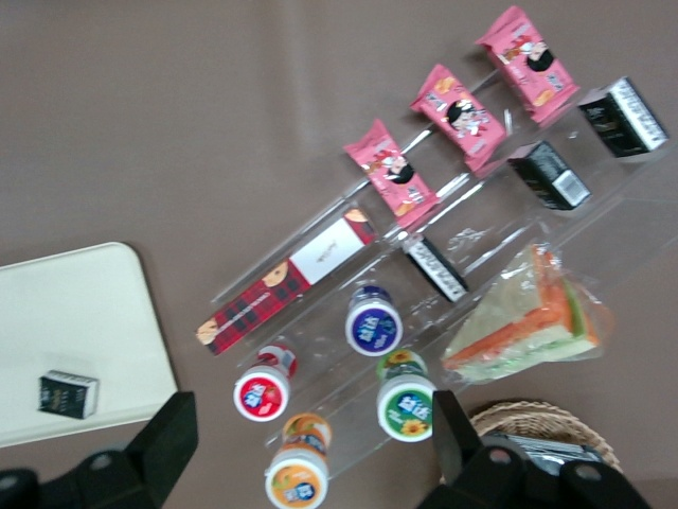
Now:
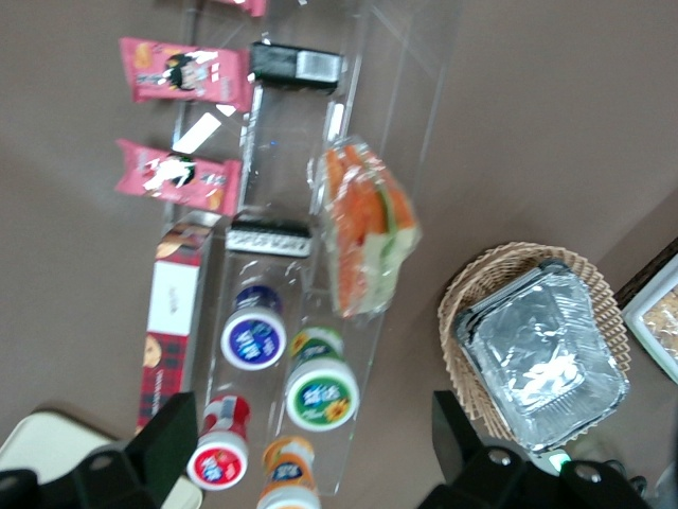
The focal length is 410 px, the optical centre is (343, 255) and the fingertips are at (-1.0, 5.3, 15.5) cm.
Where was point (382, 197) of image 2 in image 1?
[573, 308]
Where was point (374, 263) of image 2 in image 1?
[527, 346]
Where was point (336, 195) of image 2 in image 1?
[541, 282]
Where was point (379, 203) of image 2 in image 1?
[569, 310]
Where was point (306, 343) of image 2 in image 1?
[410, 361]
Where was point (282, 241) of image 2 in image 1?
[447, 277]
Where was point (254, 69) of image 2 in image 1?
[530, 156]
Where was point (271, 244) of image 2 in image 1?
[438, 273]
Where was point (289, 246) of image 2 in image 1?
[448, 285]
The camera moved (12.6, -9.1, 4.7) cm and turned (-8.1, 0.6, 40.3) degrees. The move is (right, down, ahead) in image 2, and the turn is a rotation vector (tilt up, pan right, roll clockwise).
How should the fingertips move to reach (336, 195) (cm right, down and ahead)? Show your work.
Same point in image 1: (541, 282)
Lens distortion: small
With the camera's turn undone = (541, 282) rotated by (8.1, -0.6, -40.3) degrees = (491, 93)
Shift in x = 491 − 336 = 155 px
Pixels from centre = 491 − 343 = 148 px
Depth = (focal length × move right − pixels from centre × move ahead) / shift = (410 × 12.6 − 148 × 4.7) / 155 = (5166 − 695.6) / 155 = 4470.4 / 155 = 28.8 cm
Right of the camera = (x − centre x) × depth / focal length = (336 − 343) × 28.8 / 410 = -0.5 cm
Down from the camera = (y − centre y) × depth / focal length = (195 − 255) × 28.8 / 410 = -4.2 cm
Offset = (right, down, depth) − fingertips = (-0.5, -4.2, 28.8) − (-1.0, 5.3, 15.5) = (0.5, -9.5, 13.3) cm
Between the fingers? no
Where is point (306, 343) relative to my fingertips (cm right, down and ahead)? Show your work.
Same point in image 1: (410, 361)
Lens distortion: small
With the camera's turn undone = (410, 361) rotated by (8.1, -0.6, -40.3) degrees = (437, 240)
Shift in x = 437 − 306 = 131 px
Pixels from centre = 437 − 343 = 94 px
Depth = (focal length × move right − pixels from centre × move ahead) / shift = (410 × 12.6 − 94 × 4.7) / 131 = (5166 − 441.8) / 131 = 4724.2 / 131 = 36.1 cm
Right of the camera = (x − centre x) × depth / focal length = (306 − 343) × 36.1 / 410 = -3.3 cm
Down from the camera = (y − centre y) × depth / focal length = (343 − 255) × 36.1 / 410 = 7.7 cm
Offset = (right, down, depth) − fingertips = (-3.3, 7.7, 36.1) − (-1.0, 5.3, 15.5) = (-2.3, 2.4, 20.6) cm
Between the fingers? no
